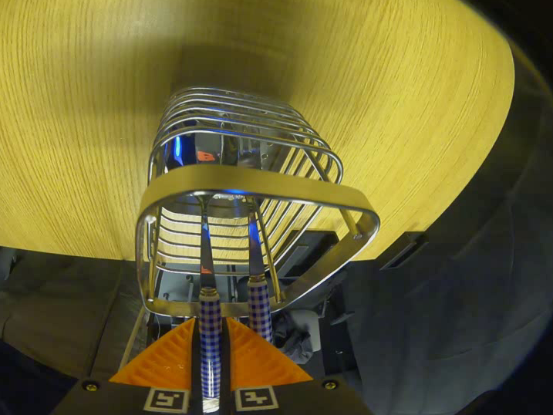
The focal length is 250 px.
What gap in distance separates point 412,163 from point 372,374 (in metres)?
0.878

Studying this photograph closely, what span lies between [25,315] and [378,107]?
56.2 centimetres

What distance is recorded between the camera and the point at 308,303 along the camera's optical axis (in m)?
0.961

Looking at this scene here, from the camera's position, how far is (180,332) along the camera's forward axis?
0.351ft

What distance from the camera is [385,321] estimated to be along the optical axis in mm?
738

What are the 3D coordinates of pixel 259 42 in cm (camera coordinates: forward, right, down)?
(13.0, -0.2, -12.1)

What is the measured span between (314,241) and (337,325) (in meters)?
0.799

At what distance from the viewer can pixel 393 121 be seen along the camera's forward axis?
0.203 meters

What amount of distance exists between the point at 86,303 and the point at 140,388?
36.9 cm

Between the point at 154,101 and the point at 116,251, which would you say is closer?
the point at 154,101

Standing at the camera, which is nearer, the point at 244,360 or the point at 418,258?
the point at 244,360

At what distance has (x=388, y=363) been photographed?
2.182ft

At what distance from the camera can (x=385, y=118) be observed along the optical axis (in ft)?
0.652

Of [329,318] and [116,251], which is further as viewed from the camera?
[329,318]

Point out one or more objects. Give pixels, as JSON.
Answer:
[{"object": "wire cutlery holder", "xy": [244, 188]}]

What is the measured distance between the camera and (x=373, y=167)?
0.798ft

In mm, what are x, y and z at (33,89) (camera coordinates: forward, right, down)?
(95, -159, -105)

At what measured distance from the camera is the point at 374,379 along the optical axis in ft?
2.196
